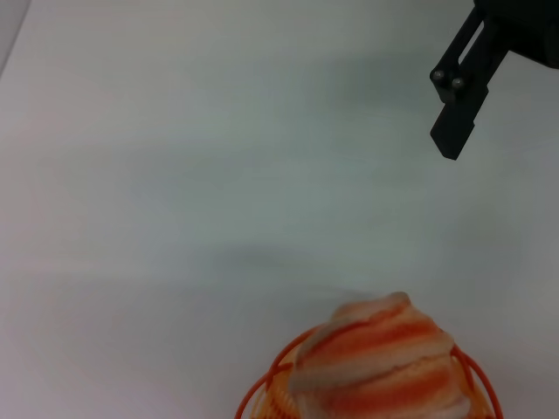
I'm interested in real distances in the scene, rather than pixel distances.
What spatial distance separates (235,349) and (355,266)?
93mm

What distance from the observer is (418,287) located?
13.09 inches

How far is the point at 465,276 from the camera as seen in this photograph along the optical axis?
333 mm

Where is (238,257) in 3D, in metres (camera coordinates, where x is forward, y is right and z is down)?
(0.359, -0.024, 0.031)

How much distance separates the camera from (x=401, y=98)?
16.03 inches

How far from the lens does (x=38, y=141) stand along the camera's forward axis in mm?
431

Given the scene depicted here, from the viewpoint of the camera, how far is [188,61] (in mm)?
454

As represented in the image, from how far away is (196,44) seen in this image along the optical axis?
1.521ft

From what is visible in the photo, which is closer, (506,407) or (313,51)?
(506,407)

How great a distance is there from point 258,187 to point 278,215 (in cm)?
2.8

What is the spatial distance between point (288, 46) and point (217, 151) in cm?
11.6

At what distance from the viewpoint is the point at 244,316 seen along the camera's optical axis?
0.338m

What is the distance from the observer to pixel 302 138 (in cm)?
40.1

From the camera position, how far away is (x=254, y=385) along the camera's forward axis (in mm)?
316

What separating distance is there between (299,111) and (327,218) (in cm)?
9.8

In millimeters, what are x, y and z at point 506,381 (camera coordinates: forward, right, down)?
(301, 130, 95)

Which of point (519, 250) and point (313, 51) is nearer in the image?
point (519, 250)

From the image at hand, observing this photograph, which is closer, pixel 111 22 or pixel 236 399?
pixel 236 399

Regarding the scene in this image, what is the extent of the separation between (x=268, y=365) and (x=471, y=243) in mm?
150

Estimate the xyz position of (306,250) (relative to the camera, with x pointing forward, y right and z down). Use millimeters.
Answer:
(355, 22, 26)

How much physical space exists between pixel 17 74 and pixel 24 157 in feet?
0.312
